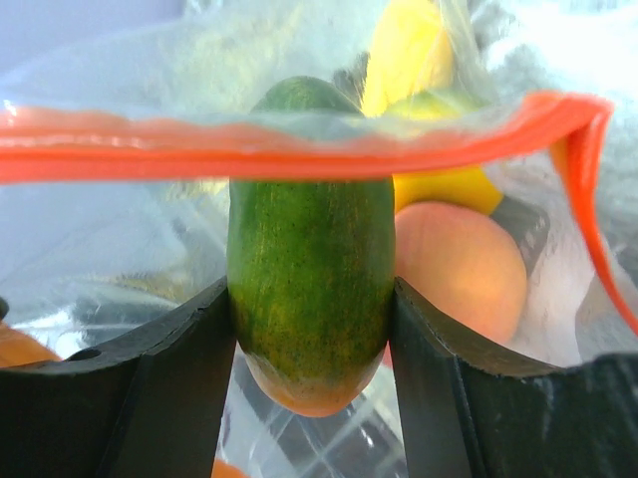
| which farther the spot at (239, 400) vs the spot at (466, 390) | The spot at (239, 400). |
| further back: the spot at (515, 32) or the spot at (488, 364) | The spot at (515, 32). |
| depth to the spot at (272, 415) | 42.0 cm. |
| the spot at (217, 422) depth | 11.4 cm. |
| Distance (the spot at (272, 415), the spot at (488, 364)) | 40.0 cm. |
